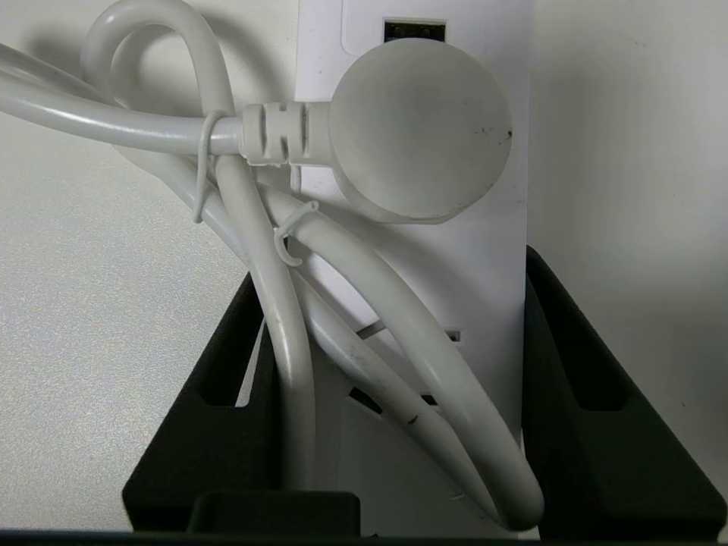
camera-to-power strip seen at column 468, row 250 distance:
107 mm
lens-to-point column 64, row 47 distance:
128 mm
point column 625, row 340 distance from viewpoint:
142 mm
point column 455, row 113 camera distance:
90 mm
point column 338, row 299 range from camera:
102 mm
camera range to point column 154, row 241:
127 mm
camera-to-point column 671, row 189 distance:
145 mm
